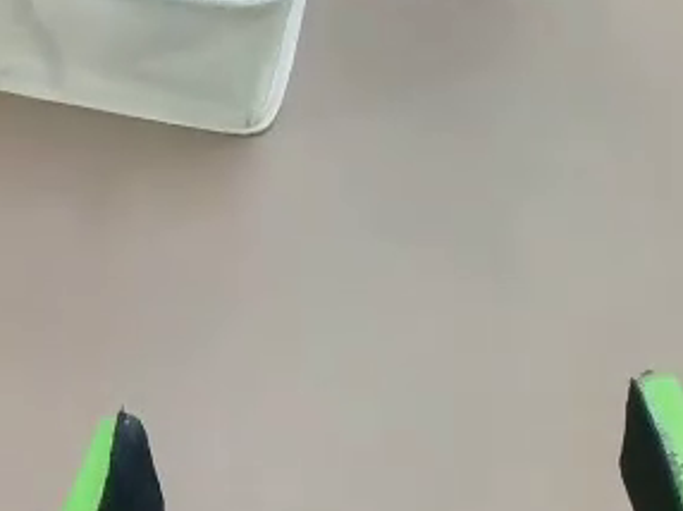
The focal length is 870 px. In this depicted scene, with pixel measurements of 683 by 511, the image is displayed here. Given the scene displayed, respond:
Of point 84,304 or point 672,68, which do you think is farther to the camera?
point 672,68

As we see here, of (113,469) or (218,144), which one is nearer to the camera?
(113,469)

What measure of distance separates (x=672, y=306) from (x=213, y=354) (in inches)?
11.50

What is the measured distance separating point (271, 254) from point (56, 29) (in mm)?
177

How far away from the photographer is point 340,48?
0.552 m

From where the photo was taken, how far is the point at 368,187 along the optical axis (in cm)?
52.6

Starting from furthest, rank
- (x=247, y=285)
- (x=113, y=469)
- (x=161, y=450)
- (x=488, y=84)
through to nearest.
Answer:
(x=488, y=84)
(x=247, y=285)
(x=161, y=450)
(x=113, y=469)

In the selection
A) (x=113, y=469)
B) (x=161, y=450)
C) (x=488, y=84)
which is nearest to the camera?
(x=113, y=469)

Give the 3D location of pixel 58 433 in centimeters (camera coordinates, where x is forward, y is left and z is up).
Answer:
(45.1, 15.3, -9.9)

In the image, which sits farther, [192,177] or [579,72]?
[579,72]

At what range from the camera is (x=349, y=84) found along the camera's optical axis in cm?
54.5

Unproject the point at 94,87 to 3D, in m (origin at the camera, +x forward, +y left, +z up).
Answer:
(0.484, 0.144, 0.097)

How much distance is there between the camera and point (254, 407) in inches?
18.71

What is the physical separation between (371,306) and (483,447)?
10.5 cm

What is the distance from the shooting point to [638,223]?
0.550 m

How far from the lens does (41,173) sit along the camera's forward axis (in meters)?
0.493

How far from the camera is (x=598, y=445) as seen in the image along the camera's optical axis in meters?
0.501

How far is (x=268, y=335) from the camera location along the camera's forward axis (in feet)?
1.602

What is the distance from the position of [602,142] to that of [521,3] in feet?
0.378

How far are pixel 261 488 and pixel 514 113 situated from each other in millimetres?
288

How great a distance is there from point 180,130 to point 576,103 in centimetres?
26.6

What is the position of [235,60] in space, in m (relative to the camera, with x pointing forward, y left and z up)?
(0.439, 0.055, 0.101)

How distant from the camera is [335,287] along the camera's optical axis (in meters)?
0.503
